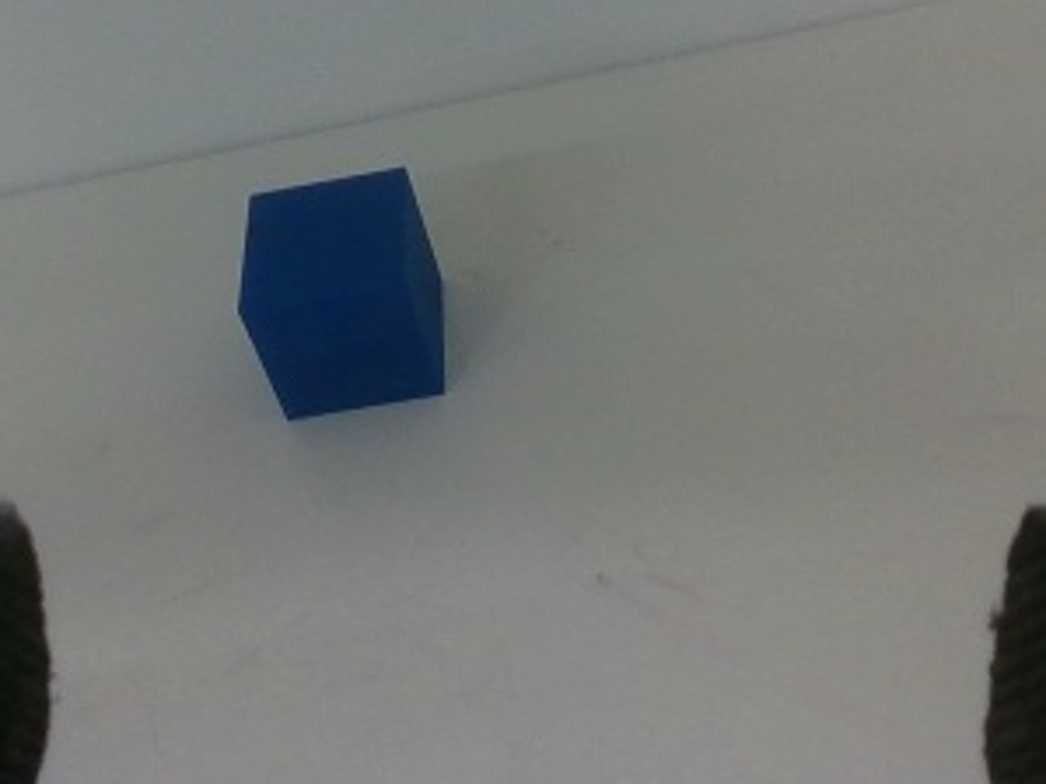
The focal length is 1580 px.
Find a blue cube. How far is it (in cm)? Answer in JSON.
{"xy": [341, 306], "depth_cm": 46.1}
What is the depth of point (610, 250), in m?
0.53
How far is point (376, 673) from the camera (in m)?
0.42
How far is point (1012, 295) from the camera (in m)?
0.47
